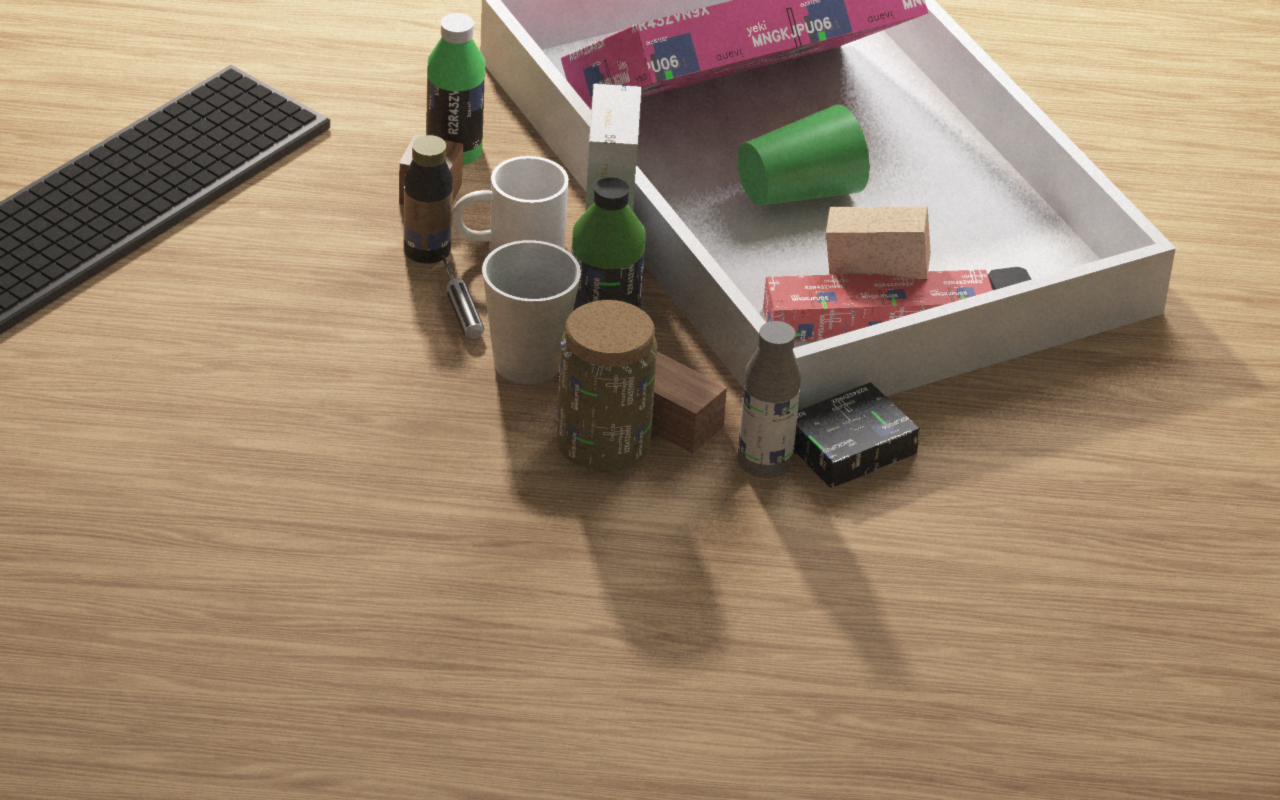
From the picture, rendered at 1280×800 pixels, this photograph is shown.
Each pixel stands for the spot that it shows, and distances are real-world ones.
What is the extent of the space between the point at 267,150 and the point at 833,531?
701 millimetres

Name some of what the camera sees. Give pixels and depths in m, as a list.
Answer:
- screwdriver [463, 306]: 3.282 m
- bottle [609, 247]: 3.198 m

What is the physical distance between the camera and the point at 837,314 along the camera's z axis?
327.6 centimetres

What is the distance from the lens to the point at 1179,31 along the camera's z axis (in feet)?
12.153

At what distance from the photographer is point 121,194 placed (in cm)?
338.1

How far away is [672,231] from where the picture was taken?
329.3 centimetres

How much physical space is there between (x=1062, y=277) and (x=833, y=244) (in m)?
0.205

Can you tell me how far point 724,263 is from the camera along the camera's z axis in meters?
3.372

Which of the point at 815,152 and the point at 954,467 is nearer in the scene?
the point at 954,467

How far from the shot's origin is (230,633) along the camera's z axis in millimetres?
2975

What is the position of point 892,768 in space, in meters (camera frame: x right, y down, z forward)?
(0.197, 0.287, 2.898)

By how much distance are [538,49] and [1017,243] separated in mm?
485

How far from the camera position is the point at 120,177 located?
133.86 inches

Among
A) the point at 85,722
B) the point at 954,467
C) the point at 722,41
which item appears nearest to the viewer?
the point at 85,722

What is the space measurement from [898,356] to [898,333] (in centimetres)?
2.7

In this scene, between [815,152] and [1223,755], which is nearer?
[1223,755]

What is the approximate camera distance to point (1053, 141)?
3.428 m

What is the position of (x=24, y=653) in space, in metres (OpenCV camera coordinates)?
(-0.488, 0.201, 2.945)
